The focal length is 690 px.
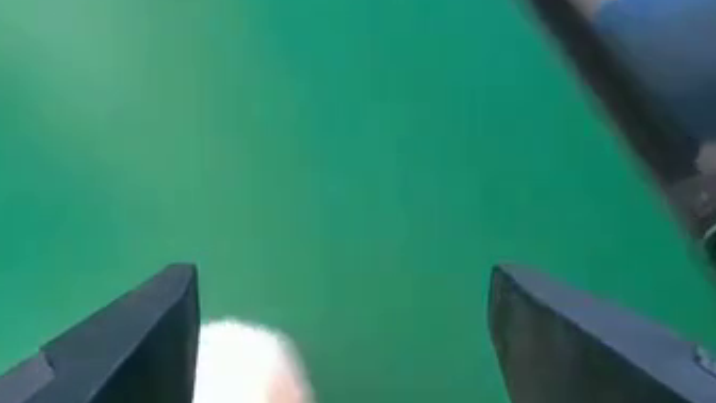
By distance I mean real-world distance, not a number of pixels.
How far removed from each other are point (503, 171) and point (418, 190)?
0.027m

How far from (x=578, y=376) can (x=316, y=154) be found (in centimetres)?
13.6

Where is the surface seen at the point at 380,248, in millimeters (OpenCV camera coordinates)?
(6, 13, 198)

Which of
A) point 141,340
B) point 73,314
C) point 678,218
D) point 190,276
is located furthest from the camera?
point 678,218

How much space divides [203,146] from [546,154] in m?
0.104

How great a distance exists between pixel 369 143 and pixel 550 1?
0.274 ft

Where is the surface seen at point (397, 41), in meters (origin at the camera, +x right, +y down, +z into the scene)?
(0.012, -0.053, 0.232)

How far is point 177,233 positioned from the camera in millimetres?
196

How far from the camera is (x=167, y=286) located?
0.094 m

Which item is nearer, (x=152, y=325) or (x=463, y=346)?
(x=152, y=325)

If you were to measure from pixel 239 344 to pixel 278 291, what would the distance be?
0.110 ft

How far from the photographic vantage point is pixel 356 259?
0.196 m

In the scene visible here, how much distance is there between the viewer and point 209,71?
8.74 inches

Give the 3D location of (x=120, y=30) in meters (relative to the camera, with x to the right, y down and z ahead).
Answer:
(-0.081, -0.058, 0.227)

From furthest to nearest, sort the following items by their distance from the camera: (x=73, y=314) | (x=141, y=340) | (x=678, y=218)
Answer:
(x=678, y=218) → (x=73, y=314) → (x=141, y=340)

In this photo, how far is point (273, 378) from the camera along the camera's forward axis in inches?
5.97

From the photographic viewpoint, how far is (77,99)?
0.703 feet

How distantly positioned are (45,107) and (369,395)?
0.134 m

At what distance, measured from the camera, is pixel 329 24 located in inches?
9.19

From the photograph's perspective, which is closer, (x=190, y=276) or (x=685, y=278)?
(x=190, y=276)

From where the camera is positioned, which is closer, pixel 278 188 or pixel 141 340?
pixel 141 340

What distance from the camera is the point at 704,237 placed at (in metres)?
0.184

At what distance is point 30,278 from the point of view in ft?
0.612
